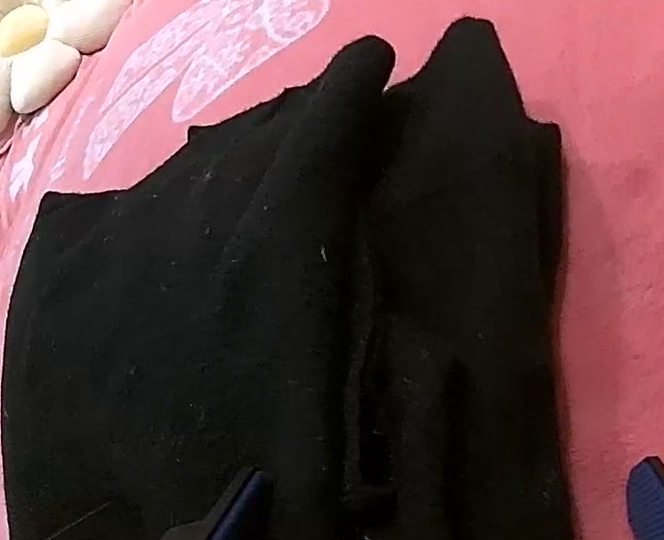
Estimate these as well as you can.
**What distance separates the point at (328, 243) from the camera in centimeters?**
12.7 centimeters.

**How far does the point at (477, 444) lie from the point of view of this shot in centimeters?**
10.7 centimeters.

**Is the point at (384, 333) nearer to the camera than the point at (578, 92), or the other way round?**
The point at (384, 333).

**Is the point at (481, 492) at a shallower depth than the point at (77, 39)? Write 1 for yes and 0 for no.**
1

**Estimate, in the real 3D scene, the distance from the point at (328, 243) to the point at (578, 92). Use centimeters.**
10.1 centimeters.

**What's the spatial distance between the point at (384, 333) and the point at (77, 39) in centimeters?**
105.5 centimeters.

**What is the true 3D distance from the point at (481, 492) to the point at (477, 444) in centimeters?**
1.0 centimeters.

